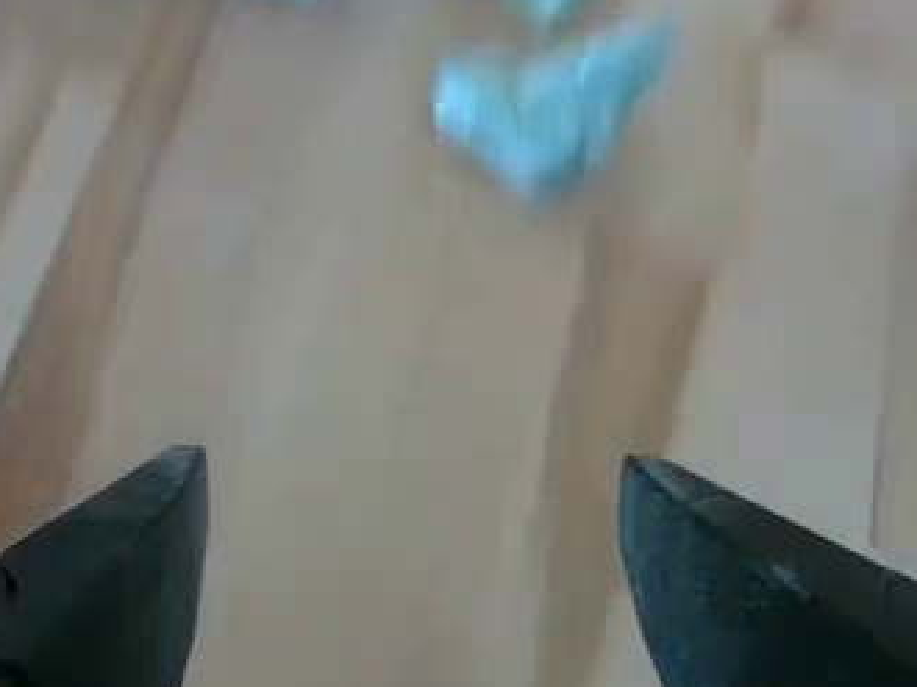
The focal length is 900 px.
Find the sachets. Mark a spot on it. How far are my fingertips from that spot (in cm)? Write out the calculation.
Where the fingertips would meet: pixel (429, 504), depth: about 11.0 cm
Sachets: pixel (546, 101), depth: about 17.3 cm
Ahead = object depth - fingertip depth = 17.3 - 11.0 = 6.3 cm
Right of the fingertips: about 2.8 cm
Down from the fingertips: about -6.6 cm
Total distance = sqrt(ahead^2 + right^2 + down^2) = sqrt(6.3^2 + 2.8^2 + (-6.6)^2) = 9.5 cm
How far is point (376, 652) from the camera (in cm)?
15.0
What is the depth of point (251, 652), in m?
0.14
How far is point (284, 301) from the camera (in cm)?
15.7
